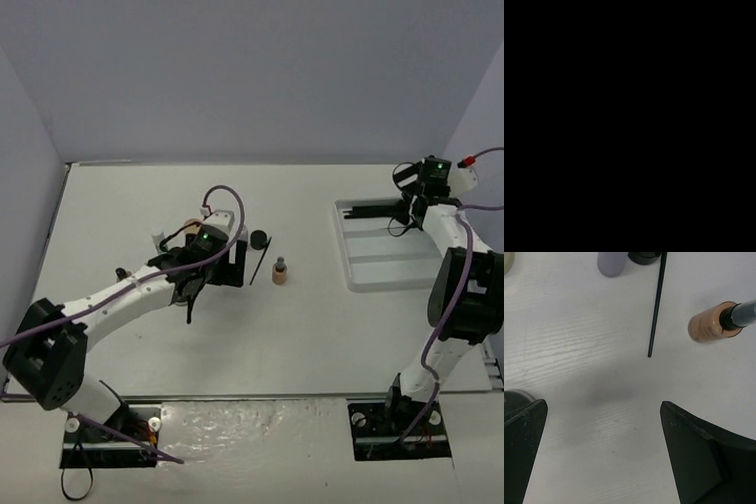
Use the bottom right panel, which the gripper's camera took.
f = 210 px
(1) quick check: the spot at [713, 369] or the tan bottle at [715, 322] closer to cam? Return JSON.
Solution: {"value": "tan bottle at [715, 322]"}
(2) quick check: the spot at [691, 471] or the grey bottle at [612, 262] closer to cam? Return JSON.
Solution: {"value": "spot at [691, 471]"}
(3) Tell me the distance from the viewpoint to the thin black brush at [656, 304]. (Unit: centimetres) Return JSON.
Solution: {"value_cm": 24.7}
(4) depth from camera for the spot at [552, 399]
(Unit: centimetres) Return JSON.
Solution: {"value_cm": 23.1}
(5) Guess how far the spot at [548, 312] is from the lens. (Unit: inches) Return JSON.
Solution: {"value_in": 8.8}
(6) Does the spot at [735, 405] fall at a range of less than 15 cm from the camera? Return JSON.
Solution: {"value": false}
